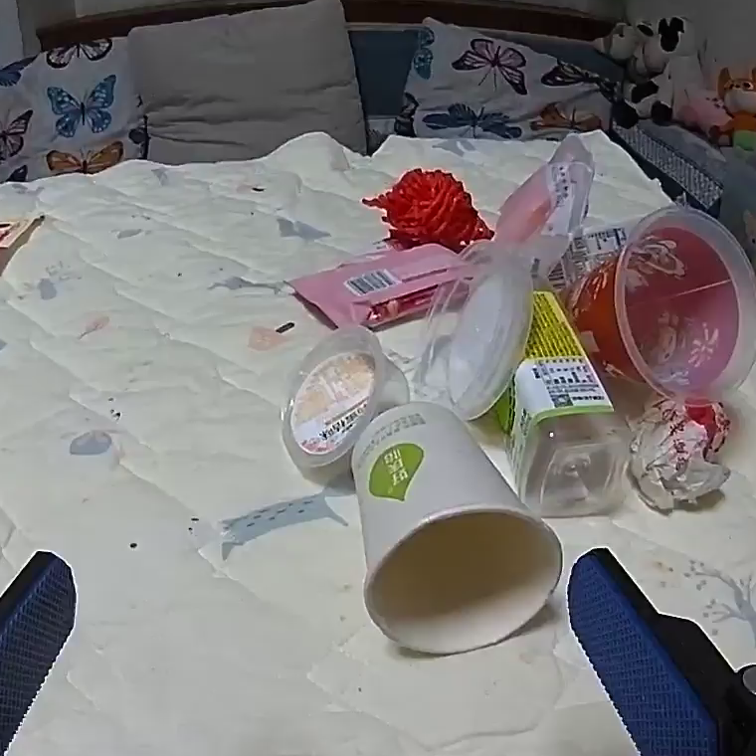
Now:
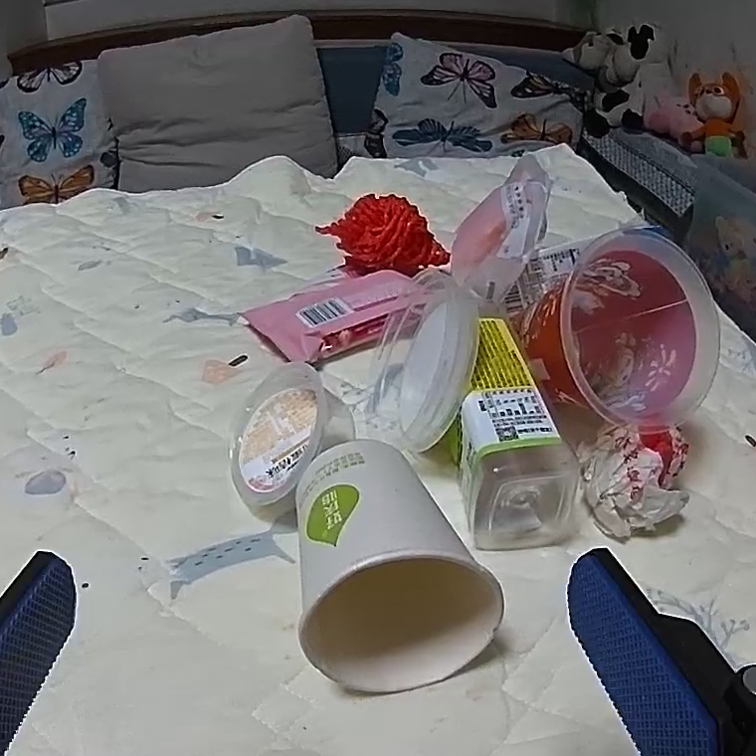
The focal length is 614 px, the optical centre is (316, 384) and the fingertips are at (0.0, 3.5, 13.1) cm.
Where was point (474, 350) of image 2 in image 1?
[527, 321]
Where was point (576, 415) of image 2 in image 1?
[621, 388]
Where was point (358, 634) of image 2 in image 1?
[419, 593]
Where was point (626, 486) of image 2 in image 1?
[672, 458]
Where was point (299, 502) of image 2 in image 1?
[358, 463]
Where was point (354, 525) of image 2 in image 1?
[421, 481]
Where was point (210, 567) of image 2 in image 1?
[262, 529]
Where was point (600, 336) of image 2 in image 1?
[643, 314]
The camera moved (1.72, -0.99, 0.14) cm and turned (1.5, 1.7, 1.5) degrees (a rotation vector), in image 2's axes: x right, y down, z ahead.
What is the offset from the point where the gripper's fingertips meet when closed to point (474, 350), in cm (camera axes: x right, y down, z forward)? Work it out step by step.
In image 1: (527, 321)
Lens distortion: too large to triangulate
Depth by eye ≈ 27.5 cm
Right of the camera ≈ 7.3 cm
Down from the camera ≈ -1.5 cm
Offset = (right, down, depth) − fingertips = (7.3, -1.5, 27.5) − (0.0, 3.5, 13.1) = (7.3, -5.0, 14.4) cm
Would the fingertips close on that exact spot? no
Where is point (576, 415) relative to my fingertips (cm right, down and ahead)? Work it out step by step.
In image 1: (621, 388)
Lens distortion: too large to triangulate
Depth by eye ≈ 30.8 cm
Right of the camera ≈ 13.9 cm
Down from the camera ≈ 1.7 cm
Offset = (right, down, depth) − fingertips = (13.9, 1.7, 30.8) − (0.0, 3.5, 13.1) = (13.9, -1.8, 17.7) cm
Would the fingertips close on that exact spot? no
